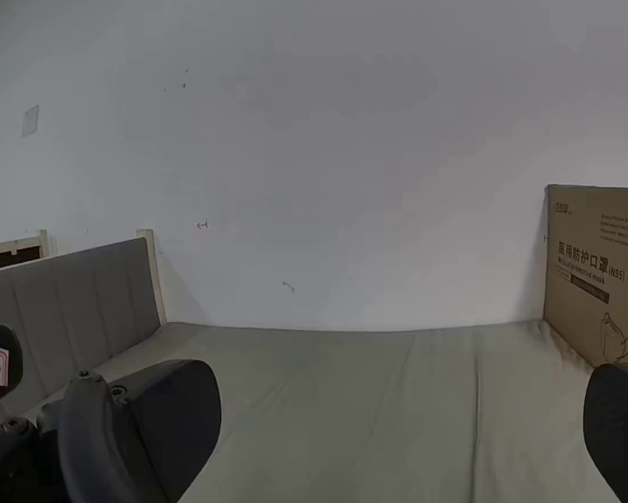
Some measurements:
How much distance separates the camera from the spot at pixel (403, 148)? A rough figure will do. approximately 98 centimetres
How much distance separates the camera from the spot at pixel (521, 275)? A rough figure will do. approximately 95 centimetres
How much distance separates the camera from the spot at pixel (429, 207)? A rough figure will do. approximately 99 centimetres
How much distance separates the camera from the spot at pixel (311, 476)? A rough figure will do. approximately 51 centimetres
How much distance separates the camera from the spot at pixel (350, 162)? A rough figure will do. approximately 103 centimetres
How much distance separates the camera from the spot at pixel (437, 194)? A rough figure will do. approximately 98 centimetres
